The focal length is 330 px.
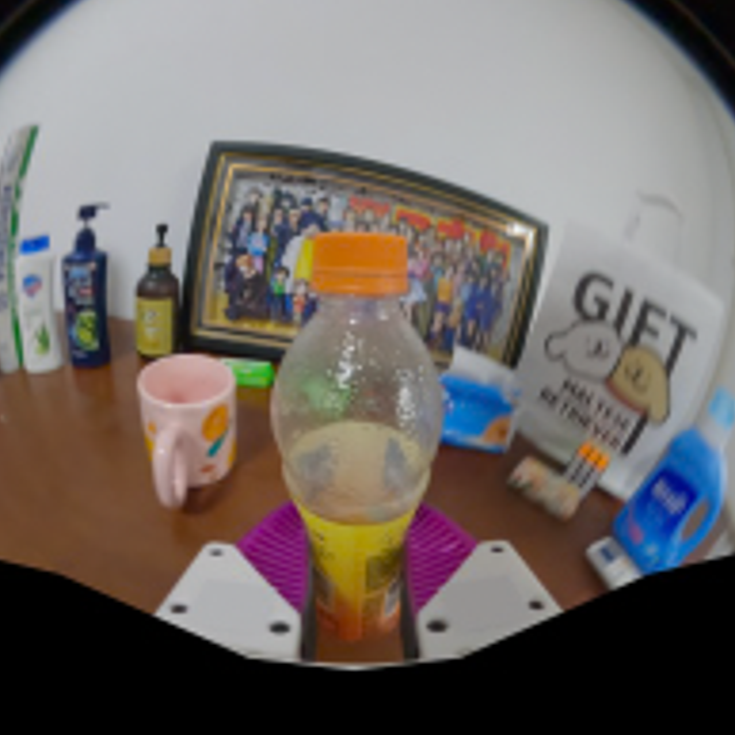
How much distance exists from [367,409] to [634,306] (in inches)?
18.91

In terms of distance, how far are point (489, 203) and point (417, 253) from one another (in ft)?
0.54

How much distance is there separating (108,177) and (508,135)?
826mm

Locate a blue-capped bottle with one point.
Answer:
(675, 489)

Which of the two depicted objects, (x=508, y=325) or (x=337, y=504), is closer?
(x=337, y=504)

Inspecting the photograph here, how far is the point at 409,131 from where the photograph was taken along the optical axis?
0.49 metres

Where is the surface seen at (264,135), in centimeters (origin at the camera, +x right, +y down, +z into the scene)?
(-17.9, -41.5, 46.4)

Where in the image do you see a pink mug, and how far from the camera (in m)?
(184, 428), 0.240 m

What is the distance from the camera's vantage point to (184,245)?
1.718ft

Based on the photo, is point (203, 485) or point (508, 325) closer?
point (203, 485)

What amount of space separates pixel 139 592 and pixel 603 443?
1.909ft

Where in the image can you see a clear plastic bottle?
(359, 432)

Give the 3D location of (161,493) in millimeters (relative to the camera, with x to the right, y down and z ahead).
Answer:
(-157, 97, 207)

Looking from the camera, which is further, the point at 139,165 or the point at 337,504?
the point at 139,165

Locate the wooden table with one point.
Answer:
(43, 496)

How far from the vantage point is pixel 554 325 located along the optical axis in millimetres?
455

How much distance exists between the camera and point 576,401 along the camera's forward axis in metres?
0.43

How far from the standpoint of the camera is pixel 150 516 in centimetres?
22.0

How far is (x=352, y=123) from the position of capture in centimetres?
47.7

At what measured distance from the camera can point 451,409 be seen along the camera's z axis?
1.432 feet

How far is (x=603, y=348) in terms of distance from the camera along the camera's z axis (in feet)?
1.30

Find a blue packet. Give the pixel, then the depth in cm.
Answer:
(489,409), 43.9 cm
